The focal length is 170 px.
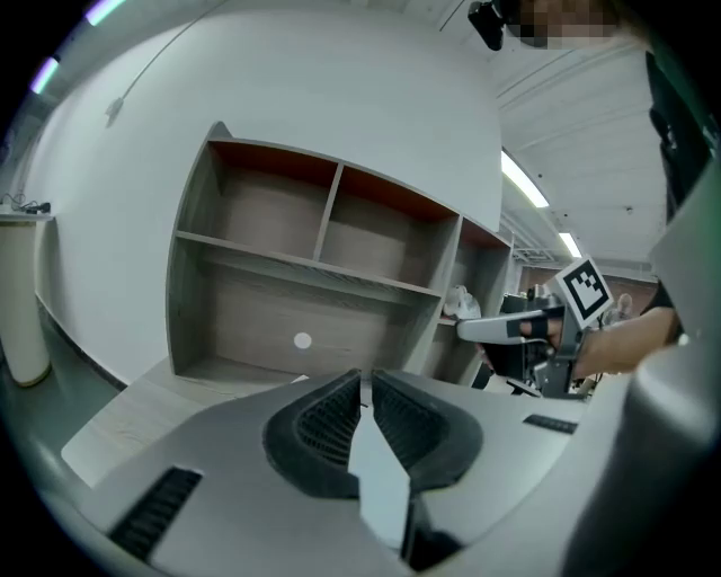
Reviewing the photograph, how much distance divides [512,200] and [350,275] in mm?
3389

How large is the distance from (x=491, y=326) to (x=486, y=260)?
0.50 m

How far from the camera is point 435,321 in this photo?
40.4cm

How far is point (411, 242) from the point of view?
0.50 m

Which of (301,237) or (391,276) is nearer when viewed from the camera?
(301,237)

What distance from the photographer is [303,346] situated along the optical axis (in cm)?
46.7

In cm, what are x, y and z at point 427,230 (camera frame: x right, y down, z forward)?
(20.4, -18.3, 50.4)

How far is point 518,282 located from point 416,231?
5.54 m

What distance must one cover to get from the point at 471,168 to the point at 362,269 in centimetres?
59.6

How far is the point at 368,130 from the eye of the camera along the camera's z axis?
1.352ft

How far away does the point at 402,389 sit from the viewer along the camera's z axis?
0.08 metres

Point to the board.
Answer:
(380, 479)

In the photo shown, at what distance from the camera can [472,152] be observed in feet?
1.67

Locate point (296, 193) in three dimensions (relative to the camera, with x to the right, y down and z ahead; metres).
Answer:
(-0.175, -0.253, 0.401)

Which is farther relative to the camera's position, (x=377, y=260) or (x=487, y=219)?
(x=487, y=219)

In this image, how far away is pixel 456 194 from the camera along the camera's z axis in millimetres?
512

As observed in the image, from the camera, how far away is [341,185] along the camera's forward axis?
0.39 metres
